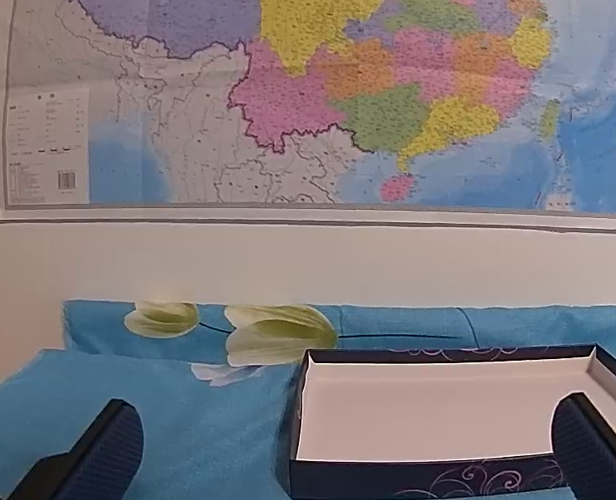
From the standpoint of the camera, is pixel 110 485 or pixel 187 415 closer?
pixel 110 485

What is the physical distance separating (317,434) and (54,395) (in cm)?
24.8

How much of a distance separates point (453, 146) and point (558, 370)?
262 mm

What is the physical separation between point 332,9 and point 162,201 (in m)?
0.285

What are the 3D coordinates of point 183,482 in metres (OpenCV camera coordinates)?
(-0.086, 0.156, 0.313)

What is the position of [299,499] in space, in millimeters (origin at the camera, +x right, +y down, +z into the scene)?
(-8, 160, 300)

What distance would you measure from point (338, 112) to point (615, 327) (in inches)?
16.12

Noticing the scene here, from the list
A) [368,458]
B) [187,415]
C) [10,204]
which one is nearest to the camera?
[368,458]

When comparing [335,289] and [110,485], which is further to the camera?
[335,289]

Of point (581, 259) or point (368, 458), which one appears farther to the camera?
point (581, 259)

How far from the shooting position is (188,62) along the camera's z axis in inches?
21.17

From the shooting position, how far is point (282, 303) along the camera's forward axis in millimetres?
572

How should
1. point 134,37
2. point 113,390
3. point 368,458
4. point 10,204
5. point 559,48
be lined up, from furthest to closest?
point 10,204 > point 134,37 > point 559,48 > point 113,390 > point 368,458

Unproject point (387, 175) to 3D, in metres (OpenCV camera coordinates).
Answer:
(0.085, -0.081, 0.541)

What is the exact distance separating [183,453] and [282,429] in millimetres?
82

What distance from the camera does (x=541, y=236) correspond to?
1.768ft

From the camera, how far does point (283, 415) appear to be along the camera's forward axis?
15.99 inches

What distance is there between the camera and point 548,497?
282 millimetres

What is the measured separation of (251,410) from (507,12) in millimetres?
489

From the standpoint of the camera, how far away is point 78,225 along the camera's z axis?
0.580 meters

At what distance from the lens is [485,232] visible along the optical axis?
543 mm

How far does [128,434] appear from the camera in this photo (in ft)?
0.338

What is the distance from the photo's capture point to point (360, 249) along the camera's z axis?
0.557m
